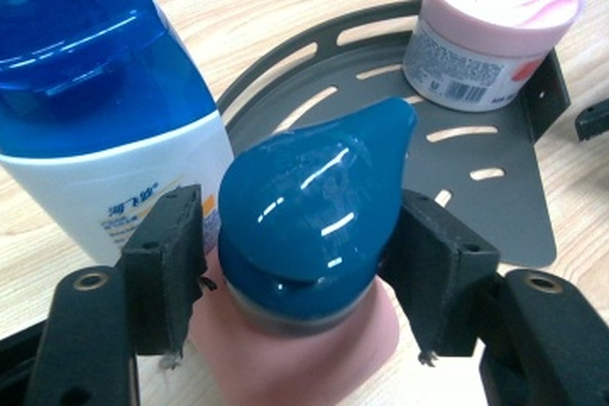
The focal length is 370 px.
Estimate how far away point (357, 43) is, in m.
0.32
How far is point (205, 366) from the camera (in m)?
0.19
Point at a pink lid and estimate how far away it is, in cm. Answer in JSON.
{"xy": [496, 27], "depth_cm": 22.5}
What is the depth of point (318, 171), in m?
0.08
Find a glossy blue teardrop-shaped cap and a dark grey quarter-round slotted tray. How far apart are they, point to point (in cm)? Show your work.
Glossy blue teardrop-shaped cap: pixel (310, 192), depth ≈ 7.7 cm
Dark grey quarter-round slotted tray: pixel (349, 71), depth ≈ 30.8 cm
Gap in the image plane ≈ 12.6 cm
Depth gap = 30.8 - 7.7 = 23.1 cm
Total distance = sqrt(gap in the image plane^2 + depth gap^2) = sqrt(12.6^2 + 23.1^2) = 26.3 cm
